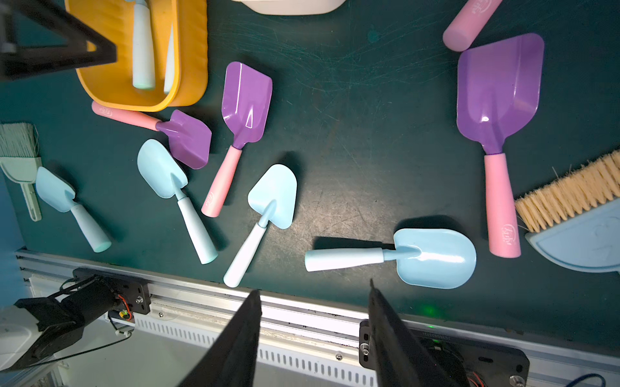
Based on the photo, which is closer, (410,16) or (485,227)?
(410,16)

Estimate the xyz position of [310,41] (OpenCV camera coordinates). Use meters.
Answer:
(0.000, -0.158, 0.259)

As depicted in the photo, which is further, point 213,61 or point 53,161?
point 53,161

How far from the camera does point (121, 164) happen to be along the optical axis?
0.379 meters

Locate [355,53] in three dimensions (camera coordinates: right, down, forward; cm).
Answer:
(5.2, -13.9, 24.9)

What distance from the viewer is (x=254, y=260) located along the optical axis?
34.7 cm

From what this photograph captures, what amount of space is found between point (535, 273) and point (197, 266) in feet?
1.562

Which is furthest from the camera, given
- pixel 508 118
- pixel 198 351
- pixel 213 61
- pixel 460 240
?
pixel 198 351

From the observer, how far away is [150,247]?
1.325 ft

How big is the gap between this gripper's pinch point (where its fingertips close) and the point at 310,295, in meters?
0.262

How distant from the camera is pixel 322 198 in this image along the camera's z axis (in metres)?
0.296

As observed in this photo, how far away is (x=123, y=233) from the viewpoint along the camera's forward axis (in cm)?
41.5

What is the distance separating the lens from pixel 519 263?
0.250 meters

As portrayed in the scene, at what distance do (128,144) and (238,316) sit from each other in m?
0.416

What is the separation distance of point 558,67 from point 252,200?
0.361 m

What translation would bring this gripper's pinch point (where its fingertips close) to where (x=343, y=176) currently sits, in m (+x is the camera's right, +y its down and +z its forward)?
(0.043, -0.059, 0.187)

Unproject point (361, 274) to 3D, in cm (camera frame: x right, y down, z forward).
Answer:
(7.2, 11.9, 30.4)

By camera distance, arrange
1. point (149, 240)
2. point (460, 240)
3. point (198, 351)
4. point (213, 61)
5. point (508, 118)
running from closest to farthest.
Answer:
1. point (508, 118)
2. point (460, 240)
3. point (213, 61)
4. point (149, 240)
5. point (198, 351)

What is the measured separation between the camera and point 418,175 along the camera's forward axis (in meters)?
0.259

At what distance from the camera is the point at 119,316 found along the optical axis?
0.461m

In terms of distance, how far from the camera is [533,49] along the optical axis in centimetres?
19.7

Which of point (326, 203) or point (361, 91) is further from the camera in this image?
point (326, 203)

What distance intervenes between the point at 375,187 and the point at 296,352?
11.44 inches

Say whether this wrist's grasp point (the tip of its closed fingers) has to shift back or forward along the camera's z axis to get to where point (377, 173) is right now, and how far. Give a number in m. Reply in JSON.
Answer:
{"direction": "forward", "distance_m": 0.175}

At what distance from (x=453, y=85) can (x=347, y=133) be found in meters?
0.120

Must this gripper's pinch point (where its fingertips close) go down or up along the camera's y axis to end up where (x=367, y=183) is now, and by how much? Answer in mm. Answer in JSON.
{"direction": "up", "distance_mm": 51}

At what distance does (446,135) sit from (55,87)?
625mm
